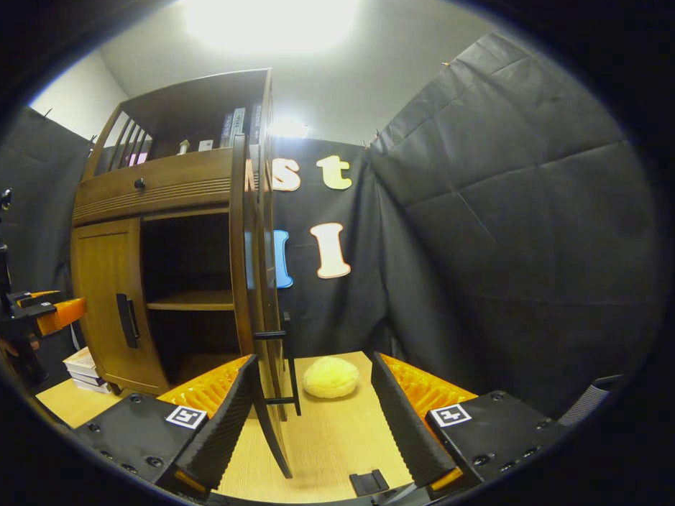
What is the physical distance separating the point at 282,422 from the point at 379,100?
226.7 cm

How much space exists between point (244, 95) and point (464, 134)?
77.5 centimetres

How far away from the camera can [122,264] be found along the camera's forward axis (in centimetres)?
35.4

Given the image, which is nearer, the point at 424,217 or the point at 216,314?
the point at 216,314

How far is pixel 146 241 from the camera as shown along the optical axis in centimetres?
39.9

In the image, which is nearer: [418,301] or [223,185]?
[223,185]

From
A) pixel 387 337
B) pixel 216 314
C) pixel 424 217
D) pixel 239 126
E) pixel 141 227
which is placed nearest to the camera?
pixel 141 227

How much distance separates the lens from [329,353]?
3.939ft

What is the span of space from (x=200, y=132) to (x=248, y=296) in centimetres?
95.8

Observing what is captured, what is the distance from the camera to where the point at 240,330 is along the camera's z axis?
160mm

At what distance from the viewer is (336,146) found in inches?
57.52

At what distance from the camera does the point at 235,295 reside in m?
0.16

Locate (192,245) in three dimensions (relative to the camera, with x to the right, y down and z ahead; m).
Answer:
(-0.500, -0.034, 0.692)

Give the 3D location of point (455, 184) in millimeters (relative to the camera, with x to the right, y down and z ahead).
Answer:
(412, -269, 702)

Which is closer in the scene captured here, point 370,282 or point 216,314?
point 216,314

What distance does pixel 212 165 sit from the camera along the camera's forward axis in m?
0.42

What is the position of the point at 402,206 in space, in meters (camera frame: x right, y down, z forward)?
(0.312, -0.248, 1.052)

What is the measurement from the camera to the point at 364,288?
1269 mm

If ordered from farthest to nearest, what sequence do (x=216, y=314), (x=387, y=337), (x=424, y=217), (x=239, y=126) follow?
1. (x=387, y=337)
2. (x=424, y=217)
3. (x=216, y=314)
4. (x=239, y=126)

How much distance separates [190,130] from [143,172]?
0.53 meters

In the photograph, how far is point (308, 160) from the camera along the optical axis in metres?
1.38

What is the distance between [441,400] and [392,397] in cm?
2.6

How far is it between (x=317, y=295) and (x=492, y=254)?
2.952 ft
